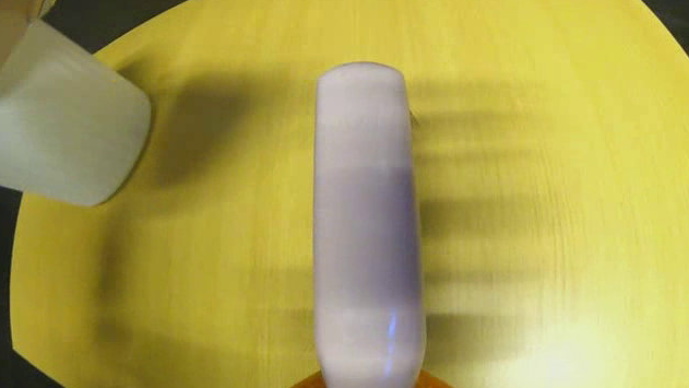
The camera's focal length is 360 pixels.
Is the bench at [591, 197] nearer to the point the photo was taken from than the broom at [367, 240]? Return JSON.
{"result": false}
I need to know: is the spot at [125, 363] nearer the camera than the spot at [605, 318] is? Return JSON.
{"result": false}
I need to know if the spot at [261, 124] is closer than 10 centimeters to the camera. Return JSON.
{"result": false}
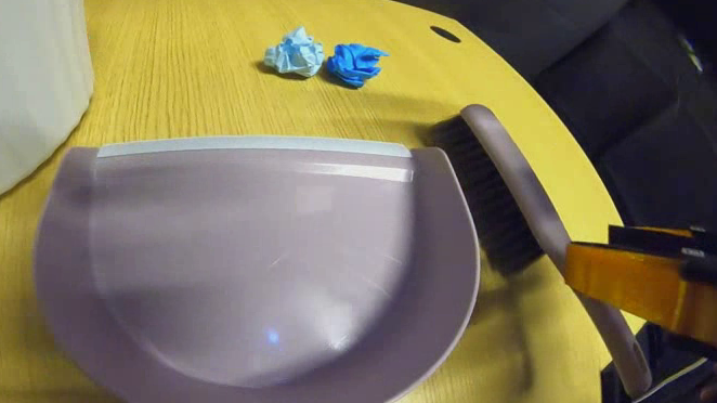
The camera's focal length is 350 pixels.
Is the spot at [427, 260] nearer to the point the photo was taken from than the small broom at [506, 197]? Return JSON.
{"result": true}
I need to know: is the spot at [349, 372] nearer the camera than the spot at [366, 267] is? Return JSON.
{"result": true}
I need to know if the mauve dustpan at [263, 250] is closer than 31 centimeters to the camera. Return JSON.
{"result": true}
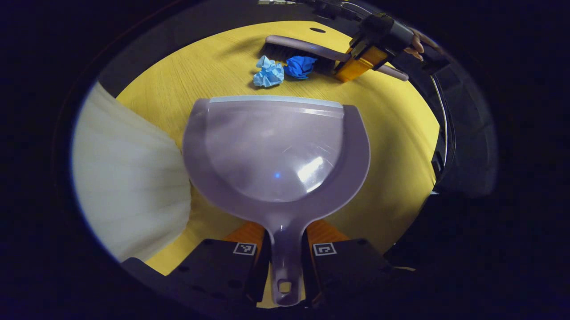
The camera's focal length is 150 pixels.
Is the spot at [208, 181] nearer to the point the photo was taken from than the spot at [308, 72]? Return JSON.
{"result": true}
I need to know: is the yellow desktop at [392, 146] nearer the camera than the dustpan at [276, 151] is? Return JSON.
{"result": false}
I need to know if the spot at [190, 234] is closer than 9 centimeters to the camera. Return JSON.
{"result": false}
